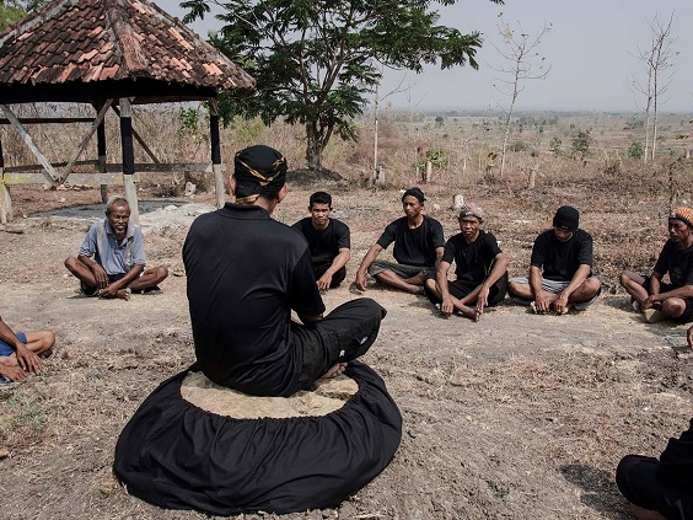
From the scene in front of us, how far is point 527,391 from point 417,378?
2.68 feet

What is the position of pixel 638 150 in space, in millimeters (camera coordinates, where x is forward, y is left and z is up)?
(28544, -13428, 5032)

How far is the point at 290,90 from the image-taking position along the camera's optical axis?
18.3 metres

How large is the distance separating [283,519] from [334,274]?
4414mm

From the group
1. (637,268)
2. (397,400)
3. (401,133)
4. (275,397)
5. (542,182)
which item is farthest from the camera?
(401,133)

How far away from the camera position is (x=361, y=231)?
431 inches

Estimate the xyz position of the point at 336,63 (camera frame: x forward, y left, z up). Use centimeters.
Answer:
(1799, 28, 555)

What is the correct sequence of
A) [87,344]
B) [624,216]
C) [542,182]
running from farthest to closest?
1. [542,182]
2. [624,216]
3. [87,344]

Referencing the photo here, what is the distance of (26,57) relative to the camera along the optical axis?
9.76 meters

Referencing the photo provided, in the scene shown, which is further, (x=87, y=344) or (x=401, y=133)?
(x=401, y=133)

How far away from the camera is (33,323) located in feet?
19.4

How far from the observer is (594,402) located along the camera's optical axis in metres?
4.32

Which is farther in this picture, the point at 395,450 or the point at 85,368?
the point at 85,368

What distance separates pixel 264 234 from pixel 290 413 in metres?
0.90

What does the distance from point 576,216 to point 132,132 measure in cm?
737

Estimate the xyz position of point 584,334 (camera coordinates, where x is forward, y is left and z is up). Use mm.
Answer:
(5710, -2189, -690)

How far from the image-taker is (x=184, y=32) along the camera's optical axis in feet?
36.3

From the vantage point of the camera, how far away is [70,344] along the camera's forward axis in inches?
211

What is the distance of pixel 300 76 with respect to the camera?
717 inches

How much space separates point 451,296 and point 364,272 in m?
1.19

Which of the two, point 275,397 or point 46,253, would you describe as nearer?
point 275,397

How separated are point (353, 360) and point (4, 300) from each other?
15.3 ft

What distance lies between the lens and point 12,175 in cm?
1064
